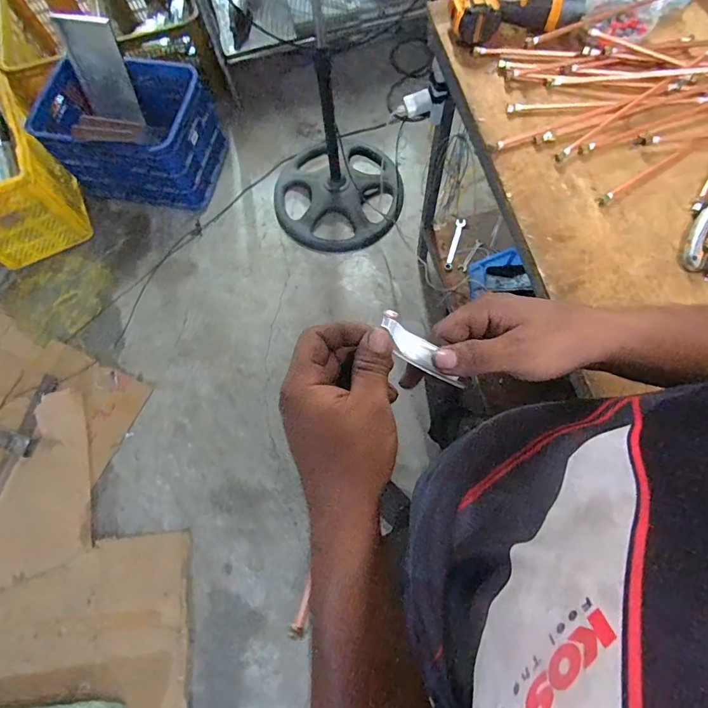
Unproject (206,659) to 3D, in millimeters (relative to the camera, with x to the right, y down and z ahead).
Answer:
(-418, 866, 1199)

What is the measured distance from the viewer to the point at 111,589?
1.25 metres

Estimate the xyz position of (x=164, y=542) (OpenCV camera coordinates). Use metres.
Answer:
(-0.574, 0.572, 1.282)

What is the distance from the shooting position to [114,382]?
1.46m

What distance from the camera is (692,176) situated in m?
0.63

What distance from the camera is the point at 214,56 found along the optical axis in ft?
5.25

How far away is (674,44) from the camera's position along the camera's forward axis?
67.8 centimetres

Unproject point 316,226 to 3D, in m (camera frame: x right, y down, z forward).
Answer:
(-0.138, -0.472, 1.568)

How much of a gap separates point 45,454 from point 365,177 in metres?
1.43

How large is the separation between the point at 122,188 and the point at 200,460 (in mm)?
1043

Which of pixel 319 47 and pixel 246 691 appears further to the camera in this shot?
pixel 319 47

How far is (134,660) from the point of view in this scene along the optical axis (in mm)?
1180

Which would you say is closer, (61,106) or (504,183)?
(504,183)

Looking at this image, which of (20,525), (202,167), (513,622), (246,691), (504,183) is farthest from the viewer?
(202,167)

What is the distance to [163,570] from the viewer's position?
1.26 m

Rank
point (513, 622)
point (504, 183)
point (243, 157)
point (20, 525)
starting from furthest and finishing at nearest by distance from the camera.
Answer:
point (243, 157) → point (20, 525) → point (504, 183) → point (513, 622)

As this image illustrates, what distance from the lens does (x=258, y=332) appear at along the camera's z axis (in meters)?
1.53

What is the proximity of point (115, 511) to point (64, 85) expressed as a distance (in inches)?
56.50

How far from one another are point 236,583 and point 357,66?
6.423 ft

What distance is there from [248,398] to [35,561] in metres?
0.83

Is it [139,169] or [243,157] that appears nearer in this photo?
[139,169]

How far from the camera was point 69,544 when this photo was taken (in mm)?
1358

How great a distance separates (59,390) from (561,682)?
65.13 inches
